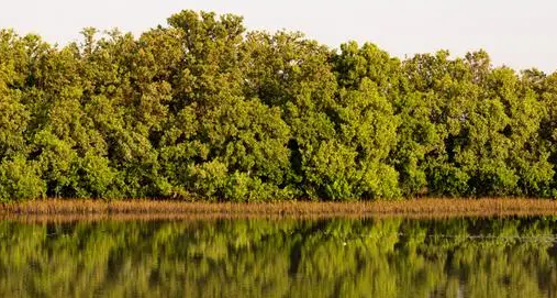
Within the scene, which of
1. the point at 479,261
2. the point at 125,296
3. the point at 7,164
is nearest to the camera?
the point at 125,296

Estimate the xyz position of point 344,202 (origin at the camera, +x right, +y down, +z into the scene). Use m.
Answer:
(4.62, 3.78, 77.00)

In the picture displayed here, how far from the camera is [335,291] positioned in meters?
32.8

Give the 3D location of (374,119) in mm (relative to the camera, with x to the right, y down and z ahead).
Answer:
(6871, -2127, 79190)

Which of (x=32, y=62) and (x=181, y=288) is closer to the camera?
(x=181, y=288)

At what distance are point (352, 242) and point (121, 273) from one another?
1612 cm

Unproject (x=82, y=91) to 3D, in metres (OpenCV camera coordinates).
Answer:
(-13.82, -4.04, 77.35)

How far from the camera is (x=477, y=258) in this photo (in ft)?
139

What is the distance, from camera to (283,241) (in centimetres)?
5069

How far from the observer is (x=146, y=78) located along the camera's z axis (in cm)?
7887

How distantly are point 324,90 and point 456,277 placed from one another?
146 feet

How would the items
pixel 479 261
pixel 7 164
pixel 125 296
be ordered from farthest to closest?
pixel 7 164, pixel 479 261, pixel 125 296

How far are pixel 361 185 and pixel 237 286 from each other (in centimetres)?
4326

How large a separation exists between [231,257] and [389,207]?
118 feet

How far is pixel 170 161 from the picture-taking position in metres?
76.0

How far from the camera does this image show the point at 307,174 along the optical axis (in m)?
77.1

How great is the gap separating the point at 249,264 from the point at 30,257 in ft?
28.0

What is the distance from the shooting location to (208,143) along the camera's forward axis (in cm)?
7714

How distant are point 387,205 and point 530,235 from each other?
22316 millimetres

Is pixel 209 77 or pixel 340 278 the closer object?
pixel 340 278

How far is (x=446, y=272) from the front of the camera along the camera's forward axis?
125 ft

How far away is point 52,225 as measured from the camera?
60435 mm

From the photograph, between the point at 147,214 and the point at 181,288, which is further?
the point at 147,214
